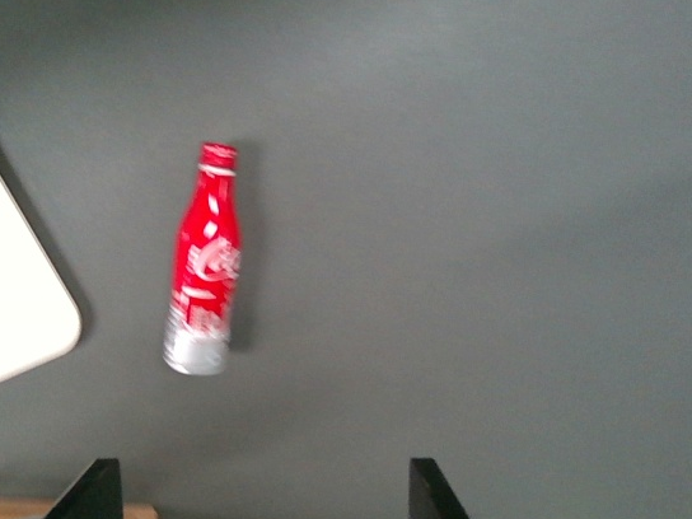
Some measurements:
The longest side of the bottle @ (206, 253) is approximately 18 centimetres.
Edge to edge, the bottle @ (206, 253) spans 5 centimetres.
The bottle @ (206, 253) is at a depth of 38 centimetres.
